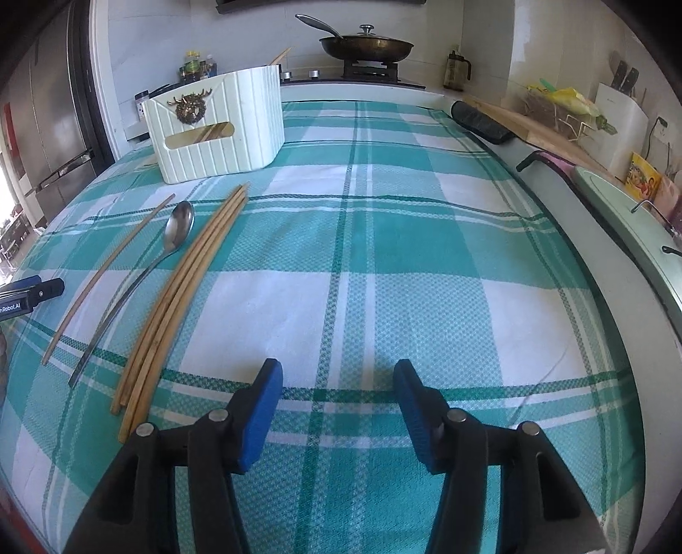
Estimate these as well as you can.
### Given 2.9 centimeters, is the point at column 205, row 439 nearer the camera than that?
No.

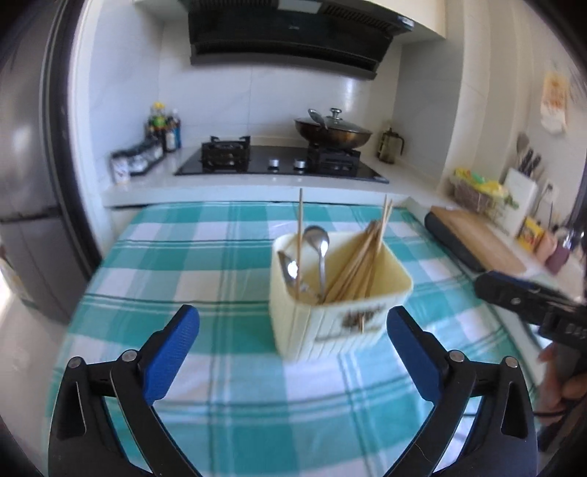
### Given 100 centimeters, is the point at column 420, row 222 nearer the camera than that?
Yes.

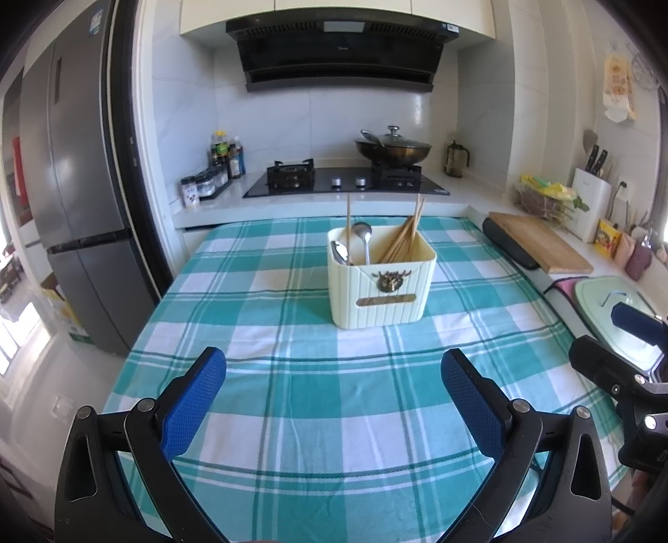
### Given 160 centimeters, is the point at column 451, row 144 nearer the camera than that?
Yes.

